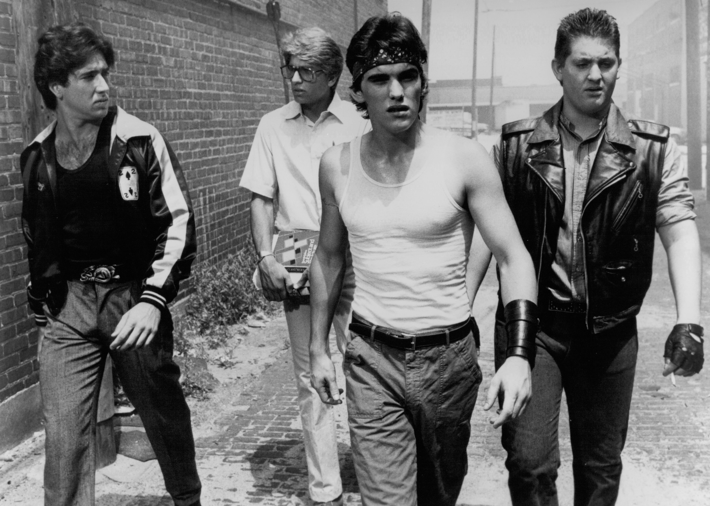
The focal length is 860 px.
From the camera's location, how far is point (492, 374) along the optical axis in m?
6.60

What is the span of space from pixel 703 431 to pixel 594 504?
7.54 ft

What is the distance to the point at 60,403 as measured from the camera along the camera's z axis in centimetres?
336

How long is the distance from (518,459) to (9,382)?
10.8ft

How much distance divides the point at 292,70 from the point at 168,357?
5.10 ft

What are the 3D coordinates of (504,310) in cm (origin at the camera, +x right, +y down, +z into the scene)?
(51, 20, 293)

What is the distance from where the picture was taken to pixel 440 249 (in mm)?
2904

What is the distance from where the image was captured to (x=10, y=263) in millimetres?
5172

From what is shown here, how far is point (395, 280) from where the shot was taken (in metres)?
2.92

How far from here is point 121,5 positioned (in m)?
7.08

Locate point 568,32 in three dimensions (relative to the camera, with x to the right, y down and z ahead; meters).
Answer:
(0.85, -0.88, 3.40)

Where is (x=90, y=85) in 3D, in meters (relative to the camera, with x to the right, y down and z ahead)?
(-1.08, -0.69, 3.51)

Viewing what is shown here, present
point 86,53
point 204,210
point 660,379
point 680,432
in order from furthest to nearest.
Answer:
point 204,210, point 660,379, point 680,432, point 86,53

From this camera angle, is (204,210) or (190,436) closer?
(190,436)

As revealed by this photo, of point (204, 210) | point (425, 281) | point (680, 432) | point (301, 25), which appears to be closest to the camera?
point (425, 281)

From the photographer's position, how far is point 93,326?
3.45 m

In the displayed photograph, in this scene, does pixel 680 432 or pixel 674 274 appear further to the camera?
pixel 680 432

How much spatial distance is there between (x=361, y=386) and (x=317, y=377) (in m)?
0.33

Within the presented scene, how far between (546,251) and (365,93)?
954 mm

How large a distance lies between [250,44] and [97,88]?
23.0ft

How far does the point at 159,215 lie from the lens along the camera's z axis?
3.54 m

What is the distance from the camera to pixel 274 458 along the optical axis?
5039mm

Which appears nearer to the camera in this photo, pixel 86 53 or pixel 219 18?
pixel 86 53
